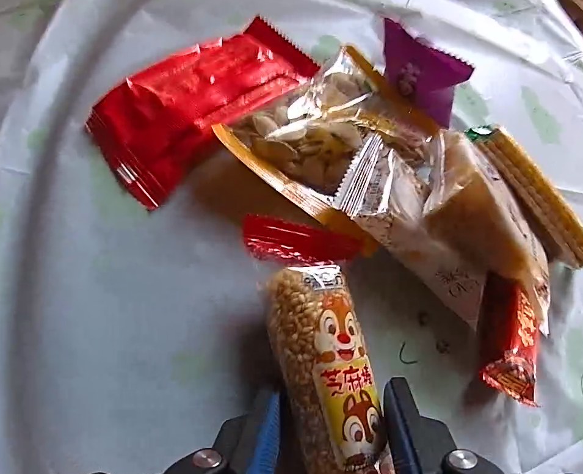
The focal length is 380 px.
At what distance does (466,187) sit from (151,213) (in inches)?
4.82

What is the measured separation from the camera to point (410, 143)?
169mm

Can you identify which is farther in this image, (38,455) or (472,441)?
(472,441)

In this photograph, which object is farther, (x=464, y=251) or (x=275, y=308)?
(x=464, y=251)

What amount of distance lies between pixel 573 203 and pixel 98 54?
32.9cm

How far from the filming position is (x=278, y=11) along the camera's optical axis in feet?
0.707

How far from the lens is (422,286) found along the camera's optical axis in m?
0.155

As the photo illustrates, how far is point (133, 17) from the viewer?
0.613 feet

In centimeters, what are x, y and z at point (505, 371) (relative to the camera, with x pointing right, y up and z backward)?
(8.7, -5.4, -12.8)

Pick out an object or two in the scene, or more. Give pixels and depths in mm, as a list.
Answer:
- purple packet (419, 71): 168 mm
- desk (99, 325): 119 mm
- long puffed-grain bar (334, 397): 97 mm
- large red packet (194, 111): 151 mm
- long cracker pack (536, 198): 151 mm
- small red packet (514, 344): 132 mm

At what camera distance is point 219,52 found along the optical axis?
0.172 m

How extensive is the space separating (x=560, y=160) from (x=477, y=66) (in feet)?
0.341

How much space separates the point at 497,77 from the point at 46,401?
36.3 cm

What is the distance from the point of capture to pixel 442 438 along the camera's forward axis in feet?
0.248

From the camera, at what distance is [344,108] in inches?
6.46

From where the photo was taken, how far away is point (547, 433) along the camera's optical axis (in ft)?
0.440

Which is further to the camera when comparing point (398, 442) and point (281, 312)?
point (281, 312)

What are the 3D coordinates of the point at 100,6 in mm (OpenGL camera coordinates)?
(-132, 160, -195)
